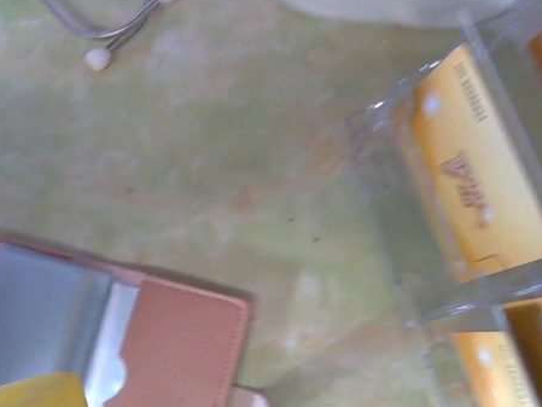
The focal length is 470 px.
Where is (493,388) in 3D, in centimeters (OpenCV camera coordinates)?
(9.3, 7.8, 18.9)

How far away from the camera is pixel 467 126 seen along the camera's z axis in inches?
7.05

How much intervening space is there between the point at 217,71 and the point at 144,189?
0.256 feet

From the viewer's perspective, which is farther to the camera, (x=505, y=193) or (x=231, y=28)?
(x=231, y=28)

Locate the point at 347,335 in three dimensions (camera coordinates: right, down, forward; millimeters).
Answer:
(38, 65, 229)

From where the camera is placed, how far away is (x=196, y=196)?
0.847 ft

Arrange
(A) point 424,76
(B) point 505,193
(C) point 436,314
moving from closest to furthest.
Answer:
(B) point 505,193 < (A) point 424,76 < (C) point 436,314

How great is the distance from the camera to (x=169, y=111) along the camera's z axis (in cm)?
27.2

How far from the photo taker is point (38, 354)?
0.245m

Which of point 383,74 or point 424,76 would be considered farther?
point 383,74

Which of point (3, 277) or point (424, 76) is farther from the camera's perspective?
point (3, 277)

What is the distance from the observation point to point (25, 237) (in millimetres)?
271

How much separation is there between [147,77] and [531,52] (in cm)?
20.2

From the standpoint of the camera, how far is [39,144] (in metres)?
0.282

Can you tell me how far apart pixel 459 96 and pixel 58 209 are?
218 mm

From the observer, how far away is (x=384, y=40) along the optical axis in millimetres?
257

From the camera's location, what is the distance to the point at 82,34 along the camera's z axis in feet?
0.957

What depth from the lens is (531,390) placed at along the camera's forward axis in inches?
6.39

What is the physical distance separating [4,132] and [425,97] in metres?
0.241

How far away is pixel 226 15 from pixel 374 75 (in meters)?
0.095

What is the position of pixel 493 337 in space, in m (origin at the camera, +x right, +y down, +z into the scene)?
(0.088, 0.053, 0.178)

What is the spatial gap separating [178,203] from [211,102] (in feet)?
0.197

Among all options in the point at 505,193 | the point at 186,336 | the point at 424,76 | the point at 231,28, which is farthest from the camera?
the point at 231,28
